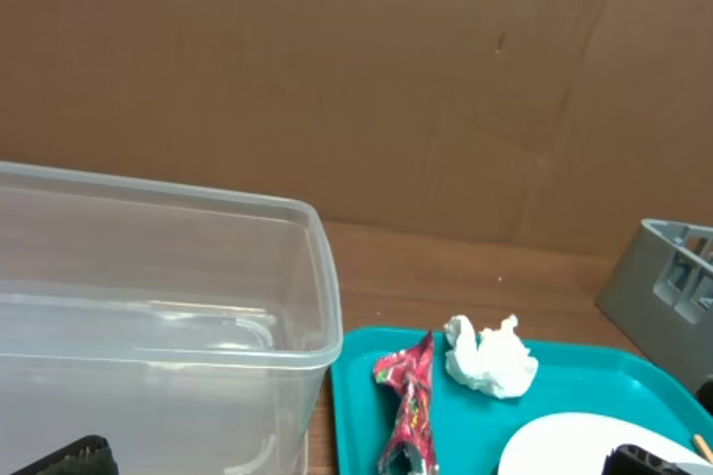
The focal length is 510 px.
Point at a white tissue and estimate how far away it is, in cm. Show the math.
Location: (495, 368)
Endpoints: (446, 356), (529, 356)
Apparent span = 529 - 446 = 83 px
True span ≈ 6.5 cm
Depth = focal length · true span / apparent span = 510 · 6.5 / 83 = 39.9 cm
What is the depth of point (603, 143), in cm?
62.3
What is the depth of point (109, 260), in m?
0.37
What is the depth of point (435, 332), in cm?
41.9
